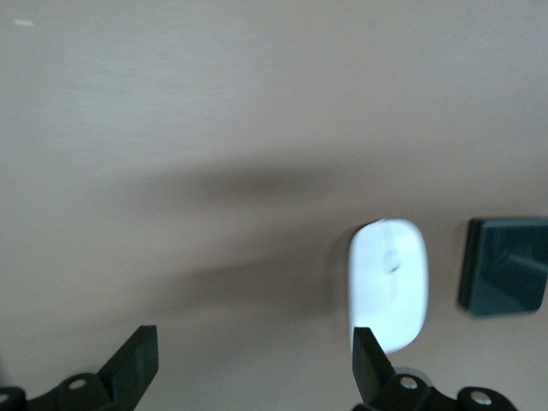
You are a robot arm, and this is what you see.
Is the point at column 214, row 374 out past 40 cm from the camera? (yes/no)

No

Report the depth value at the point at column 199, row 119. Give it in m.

0.217 m or so.

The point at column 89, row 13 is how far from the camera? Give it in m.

Looks like 0.193 m.

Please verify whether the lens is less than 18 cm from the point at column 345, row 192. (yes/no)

No

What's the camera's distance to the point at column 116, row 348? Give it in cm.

Its depth is about 24.3 cm.

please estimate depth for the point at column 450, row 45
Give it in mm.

It's roughly 237 mm from the lens.

